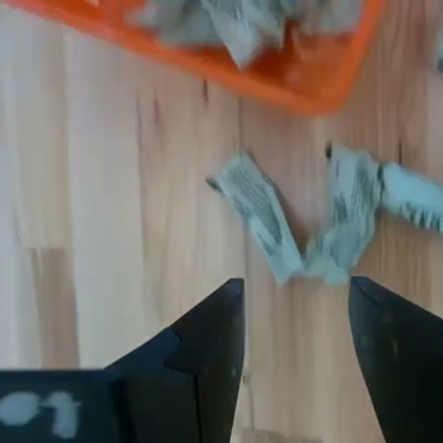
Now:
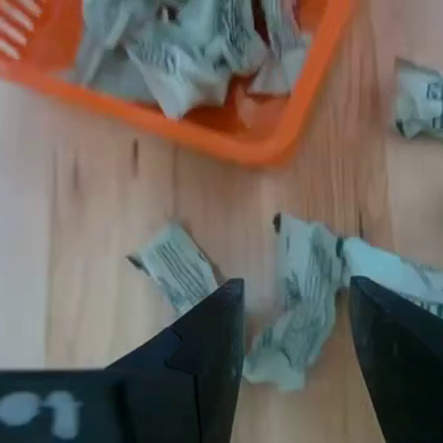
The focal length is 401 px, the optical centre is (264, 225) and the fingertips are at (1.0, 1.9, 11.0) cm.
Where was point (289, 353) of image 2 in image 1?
[336, 256]
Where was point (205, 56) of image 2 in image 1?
[266, 2]
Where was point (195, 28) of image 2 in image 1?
out of view
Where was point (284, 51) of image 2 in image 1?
out of view
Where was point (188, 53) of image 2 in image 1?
[251, 1]
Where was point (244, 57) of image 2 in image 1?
[298, 1]
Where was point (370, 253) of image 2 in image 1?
[405, 178]
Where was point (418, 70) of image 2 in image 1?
out of view
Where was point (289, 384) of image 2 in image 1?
[334, 281]
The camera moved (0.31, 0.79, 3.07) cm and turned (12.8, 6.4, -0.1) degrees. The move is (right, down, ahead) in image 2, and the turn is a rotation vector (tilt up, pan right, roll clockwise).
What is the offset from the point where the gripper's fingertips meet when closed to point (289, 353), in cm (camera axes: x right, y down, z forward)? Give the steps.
Same point in image 1: (336, 256)
Lens distortion: small
With the camera's turn undone = (336, 256) rotated by (-12.8, -6.4, 0.1) degrees = (292, 348)
Shift in y = 348 - 353 = -5 px, too small to triangulate
Depth by eye ~ 12.3 cm
Right of the camera = (x - centre x) * depth / focal length = (289 - 264) * 12.3 / 401 = 0.8 cm
Down from the camera = (y - centre y) * depth / focal length = (353 - 225) * 12.3 / 401 = 3.9 cm
Offset = (right, down, depth) - fingertips = (0.8, 3.9, 12.3) - (1.0, 1.9, 11.0) = (-0.2, 2.0, 1.3) cm
Between the fingers? no
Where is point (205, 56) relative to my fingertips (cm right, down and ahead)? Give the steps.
Same point in image 1: (266, 2)
Lens distortion: small
With the camera's turn undone = (266, 2) rotated by (-12.8, -6.4, 0.1) degrees = (223, 107)
Shift in y = 107 - 56 = 51 px
Pixels from centre = 107 - 225 = -118 px
Depth = (focal length * move down - pixels from centre * move ahead) / shift = (401 * 0.79 - (-118) * 3.07) / 51 = (316.79 - (-362.26)) / 51 = 679.05 / 51 = 13.3 cm
Right of the camera = (x - centre x) * depth / focal length = (205 - 264) * 13.3 / 401 = -2.0 cm
Down from the camera = (y - centre y) * depth / focal length = (56 - 225) * 13.3 / 401 = -5.6 cm
Offset = (right, down, depth) - fingertips = (-2.0, -5.6, 13.3) - (1.0, 1.9, 11.0) = (-3.0, -7.5, 2.3) cm
Between the fingers? no
